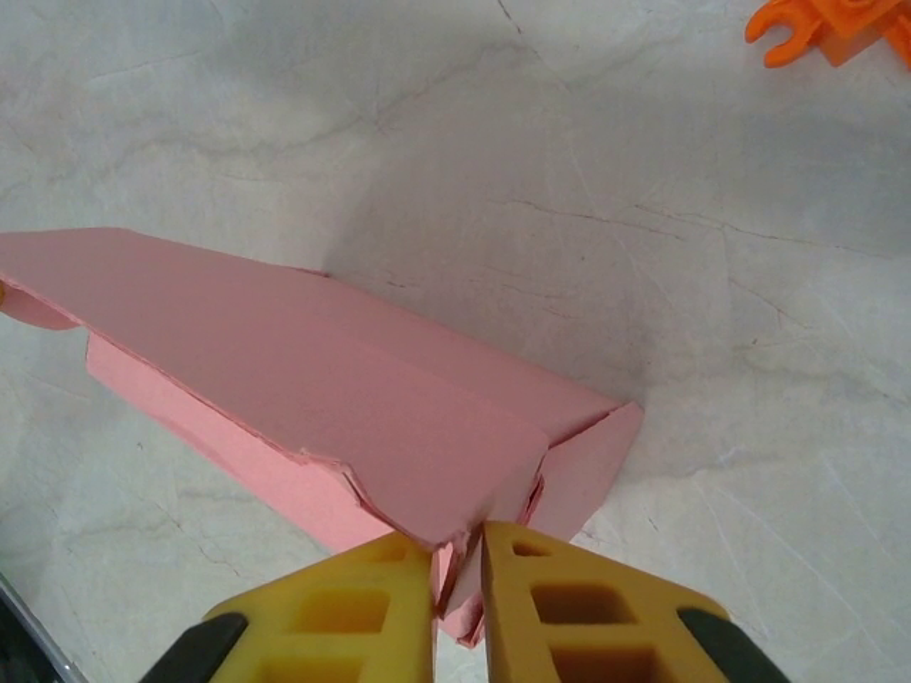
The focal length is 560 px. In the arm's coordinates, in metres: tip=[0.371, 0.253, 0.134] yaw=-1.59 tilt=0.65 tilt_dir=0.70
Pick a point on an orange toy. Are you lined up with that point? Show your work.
Orange toy: at (843, 27)
Spot straight below the gripper: (457, 554)
Error right in the image ≈ 0.069 m
Error up in the image ≈ 0.118 m
Image right, in the arm's axes = (cos(yaw), sin(yaw)) = (cos(-1.59), sin(-1.59)) = (-0.019, -1.000)
Image up, in the arm's axes = (-sin(yaw), cos(yaw)) = (1.000, -0.019)
Move = error right × image right + error up × image up = 0.069 × (-0.019, -1.000) + 0.118 × (1.000, -0.019) = (0.117, -0.071) m
New position = tip + move = (0.371, 0.253) + (0.117, -0.071) = (0.488, 0.182) m
Distance to move = √(0.117² + (-0.071)²) = 0.137 m
Lined up (within 0.02 m)? 0.137 ≥ 0.02, so no
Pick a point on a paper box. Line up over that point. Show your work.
Paper box: at (365, 419)
Spot straight below the gripper: (457, 554)
Error right in the image ≈ -0.016 m
Error up in the image ≈ 0.022 m
Image right, in the arm's axes = (cos(yaw), sin(yaw)) = (cos(-1.59), sin(-1.59)) = (-0.019, -1.000)
Image up, in the arm's axes = (-sin(yaw), cos(yaw)) = (1.000, -0.019)
Move = error right × image right + error up × image up = -0.016 × (-0.019, -1.000) + 0.022 × (1.000, -0.019) = (0.022, 0.016) m
New position = tip + move = (0.371, 0.253) + (0.022, 0.016) = (0.393, 0.269) m
Distance to move = √(0.022² + 0.016²) = 0.027 m
Lined up before the move (within 0.02 m)? 0.027 ≥ 0.02, so no
